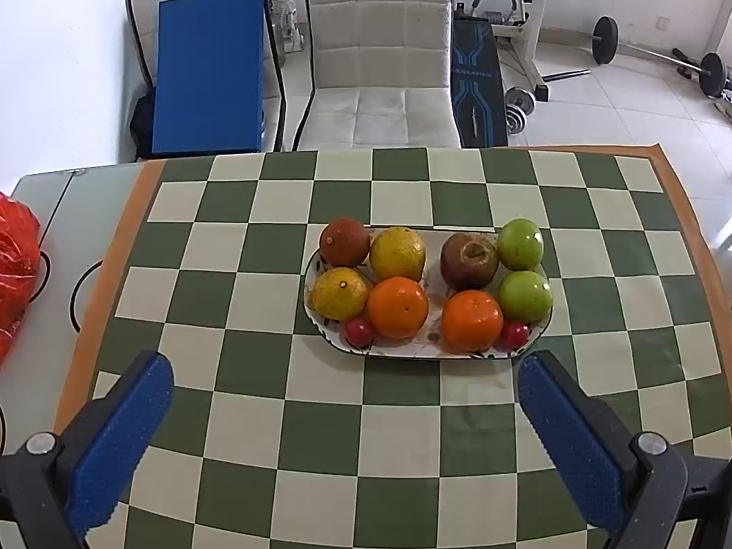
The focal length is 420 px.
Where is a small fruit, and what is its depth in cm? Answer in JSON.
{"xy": [398, 301], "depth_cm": 40.4}
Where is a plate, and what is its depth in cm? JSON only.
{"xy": [429, 344], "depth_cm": 42.1}
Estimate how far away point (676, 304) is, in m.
0.423
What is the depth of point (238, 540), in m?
0.322
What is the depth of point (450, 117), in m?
1.088
